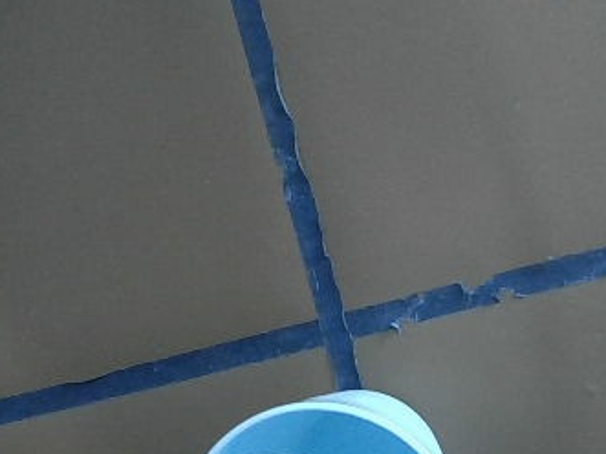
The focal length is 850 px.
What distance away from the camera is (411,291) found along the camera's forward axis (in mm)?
293

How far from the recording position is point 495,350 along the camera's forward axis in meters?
0.29

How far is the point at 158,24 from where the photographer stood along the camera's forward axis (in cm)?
31.4

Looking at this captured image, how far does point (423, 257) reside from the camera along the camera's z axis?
0.959 ft

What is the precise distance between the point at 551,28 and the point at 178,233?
0.15 metres

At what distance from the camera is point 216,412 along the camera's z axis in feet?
1.01

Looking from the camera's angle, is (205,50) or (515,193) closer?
(515,193)

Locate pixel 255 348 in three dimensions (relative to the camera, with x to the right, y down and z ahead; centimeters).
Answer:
(-1.7, 4.4, 30.4)

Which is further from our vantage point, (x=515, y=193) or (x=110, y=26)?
(x=110, y=26)

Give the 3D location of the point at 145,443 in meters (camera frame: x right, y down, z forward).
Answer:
(-0.058, 0.080, 0.312)

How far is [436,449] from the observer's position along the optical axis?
288 millimetres

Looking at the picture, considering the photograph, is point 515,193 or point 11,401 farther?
point 11,401

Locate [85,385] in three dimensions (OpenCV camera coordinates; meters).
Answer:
(-0.081, 0.059, 0.318)

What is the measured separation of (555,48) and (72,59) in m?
0.17

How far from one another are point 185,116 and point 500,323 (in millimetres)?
135

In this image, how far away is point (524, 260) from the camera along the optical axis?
28.5 cm

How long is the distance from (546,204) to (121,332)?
160mm

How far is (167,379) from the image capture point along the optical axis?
31.1 centimetres

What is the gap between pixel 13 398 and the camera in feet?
1.06

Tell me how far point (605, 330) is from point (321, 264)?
0.325 feet

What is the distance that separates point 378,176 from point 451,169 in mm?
25
